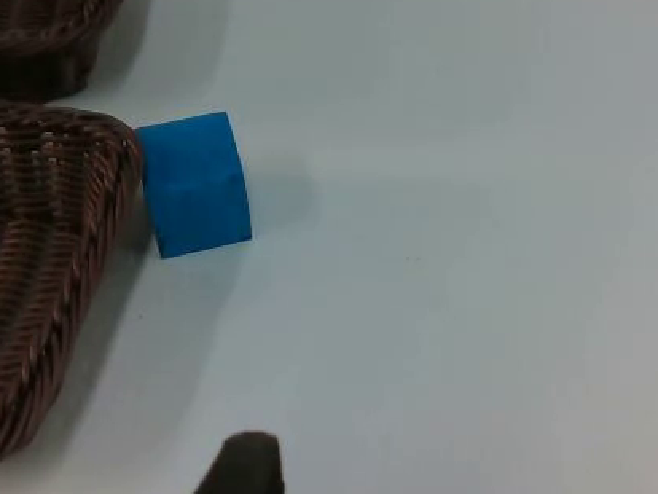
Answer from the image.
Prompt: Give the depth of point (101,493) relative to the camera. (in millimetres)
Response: roughly 420 millimetres

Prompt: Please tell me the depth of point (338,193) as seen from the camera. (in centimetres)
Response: roughly 52.6 centimetres

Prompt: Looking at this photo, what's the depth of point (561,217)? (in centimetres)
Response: roughly 51.0 centimetres

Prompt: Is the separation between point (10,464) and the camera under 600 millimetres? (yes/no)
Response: yes

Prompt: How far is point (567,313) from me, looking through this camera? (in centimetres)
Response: roughly 47.1 centimetres

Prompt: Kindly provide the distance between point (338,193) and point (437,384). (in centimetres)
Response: roughly 12.9 centimetres

